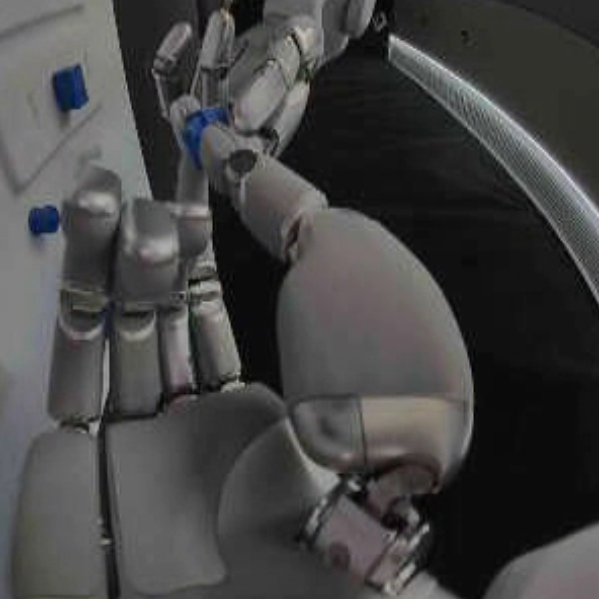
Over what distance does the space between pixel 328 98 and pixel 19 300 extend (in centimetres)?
189.4

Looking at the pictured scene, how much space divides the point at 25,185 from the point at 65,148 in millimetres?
46

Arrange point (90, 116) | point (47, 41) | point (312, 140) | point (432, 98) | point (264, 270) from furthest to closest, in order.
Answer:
point (432, 98) → point (312, 140) → point (264, 270) → point (90, 116) → point (47, 41)

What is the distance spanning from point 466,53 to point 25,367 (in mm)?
2337

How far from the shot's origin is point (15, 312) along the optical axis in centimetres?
9.9

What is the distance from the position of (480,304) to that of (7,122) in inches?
45.92

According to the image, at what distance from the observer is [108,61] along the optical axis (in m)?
0.16

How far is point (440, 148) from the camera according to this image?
4.705 feet

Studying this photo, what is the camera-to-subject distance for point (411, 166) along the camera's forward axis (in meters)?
1.29

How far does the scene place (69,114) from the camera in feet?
0.39

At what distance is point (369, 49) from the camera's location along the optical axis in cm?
228.5

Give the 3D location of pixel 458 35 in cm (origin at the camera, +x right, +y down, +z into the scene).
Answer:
(124.1, -140.2, 143.6)

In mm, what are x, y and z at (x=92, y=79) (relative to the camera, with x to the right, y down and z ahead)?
(-153, -128, 135)

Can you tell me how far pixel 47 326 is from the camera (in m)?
0.13

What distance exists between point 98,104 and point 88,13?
0.206 feet

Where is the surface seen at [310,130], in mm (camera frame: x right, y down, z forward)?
(80, -722, 1368)

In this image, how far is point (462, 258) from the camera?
3.317 ft

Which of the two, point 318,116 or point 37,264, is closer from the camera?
point 37,264

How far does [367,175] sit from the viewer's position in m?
1.21

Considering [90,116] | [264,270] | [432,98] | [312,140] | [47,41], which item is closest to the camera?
[47,41]

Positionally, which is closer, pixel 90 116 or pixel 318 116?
pixel 90 116

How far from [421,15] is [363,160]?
61.42 inches

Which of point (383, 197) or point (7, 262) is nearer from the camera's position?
point (7, 262)
